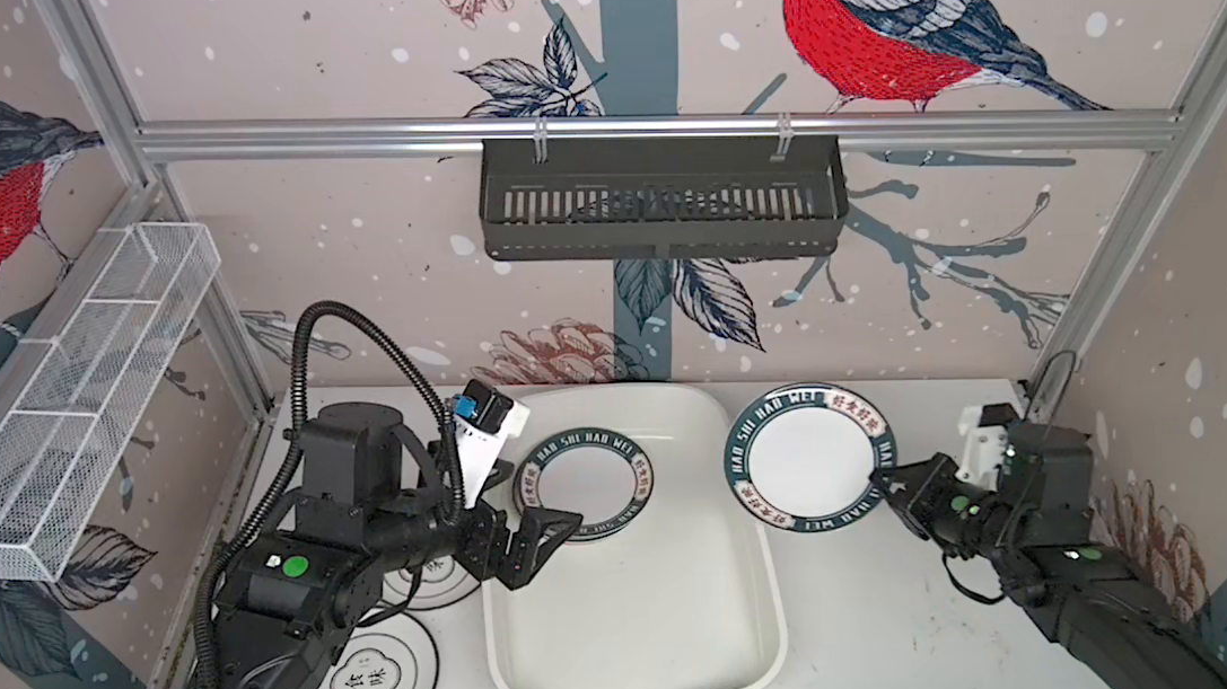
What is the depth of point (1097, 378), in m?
1.17
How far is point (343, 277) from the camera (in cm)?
112.5
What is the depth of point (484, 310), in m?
1.17
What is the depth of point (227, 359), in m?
1.20
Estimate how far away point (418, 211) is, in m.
1.06
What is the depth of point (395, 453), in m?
0.57
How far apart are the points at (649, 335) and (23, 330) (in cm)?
75.3
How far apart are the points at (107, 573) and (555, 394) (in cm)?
57.2
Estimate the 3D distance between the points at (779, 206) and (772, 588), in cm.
43.6
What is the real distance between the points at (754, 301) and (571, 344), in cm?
27.4
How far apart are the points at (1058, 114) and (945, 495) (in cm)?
51.4
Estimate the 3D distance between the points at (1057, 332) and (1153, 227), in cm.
20.3
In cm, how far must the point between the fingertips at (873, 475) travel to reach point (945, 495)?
11.1
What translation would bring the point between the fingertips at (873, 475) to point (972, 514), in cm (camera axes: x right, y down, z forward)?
4.5, 3.3, -13.3
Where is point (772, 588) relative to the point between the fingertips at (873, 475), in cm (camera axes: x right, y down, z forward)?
-9.4, 12.7, 5.6
